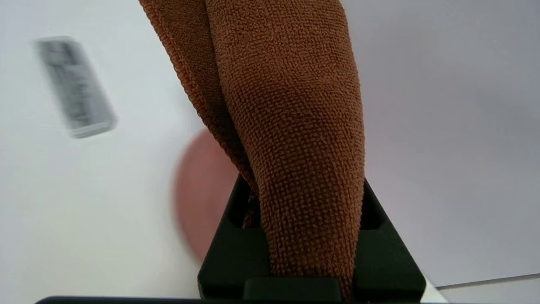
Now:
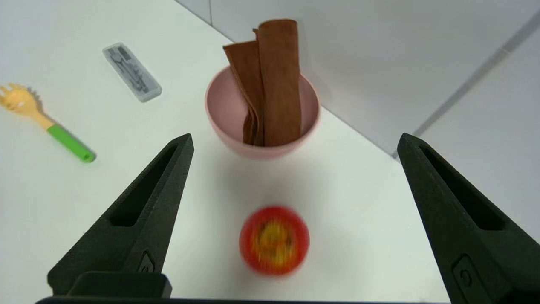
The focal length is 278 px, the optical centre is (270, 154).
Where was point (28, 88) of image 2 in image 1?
out of view
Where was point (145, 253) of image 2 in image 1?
on the gripper
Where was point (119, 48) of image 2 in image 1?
[63, 45]
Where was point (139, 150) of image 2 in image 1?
[41, 226]
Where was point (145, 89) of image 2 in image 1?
[87, 119]
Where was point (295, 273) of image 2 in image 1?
out of view
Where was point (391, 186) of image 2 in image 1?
out of view
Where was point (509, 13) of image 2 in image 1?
out of view
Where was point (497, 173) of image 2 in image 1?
out of view
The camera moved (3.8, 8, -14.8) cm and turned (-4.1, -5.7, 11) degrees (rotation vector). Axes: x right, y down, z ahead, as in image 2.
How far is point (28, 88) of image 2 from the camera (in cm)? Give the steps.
In image 1: out of view, so can't triangulate
Depth ≈ 41.8 cm
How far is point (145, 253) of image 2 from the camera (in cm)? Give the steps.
In image 1: it moves with the camera, so can't triangulate
Depth ≈ 7.5 cm
